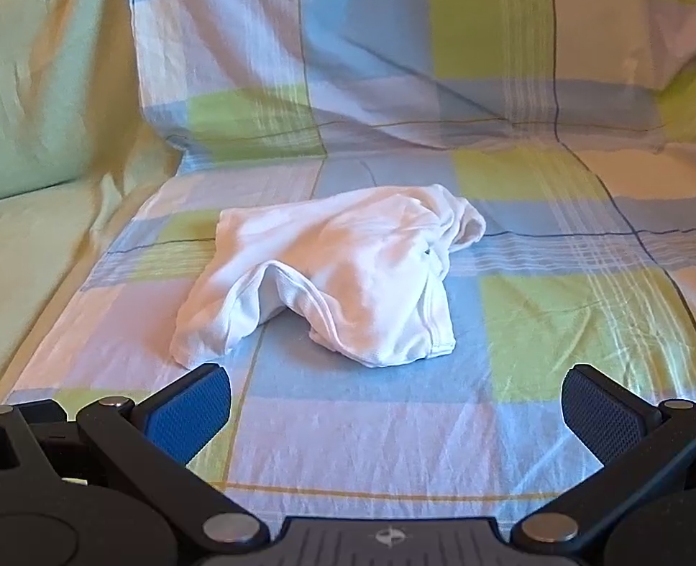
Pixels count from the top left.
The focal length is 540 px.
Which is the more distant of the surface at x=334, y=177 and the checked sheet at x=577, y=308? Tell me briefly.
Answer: The farther one is the surface at x=334, y=177.
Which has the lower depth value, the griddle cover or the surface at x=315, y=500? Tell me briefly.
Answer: I don't see the griddle cover anywhere in the frame.
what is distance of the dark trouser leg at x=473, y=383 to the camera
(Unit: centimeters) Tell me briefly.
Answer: I can't see the dark trouser leg here.
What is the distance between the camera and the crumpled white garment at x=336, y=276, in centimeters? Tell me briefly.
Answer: About 39.9 cm from the camera.
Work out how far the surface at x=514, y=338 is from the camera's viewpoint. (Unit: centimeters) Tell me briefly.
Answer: It's roughly 38.6 cm from the lens.
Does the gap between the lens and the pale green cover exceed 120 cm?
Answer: No.
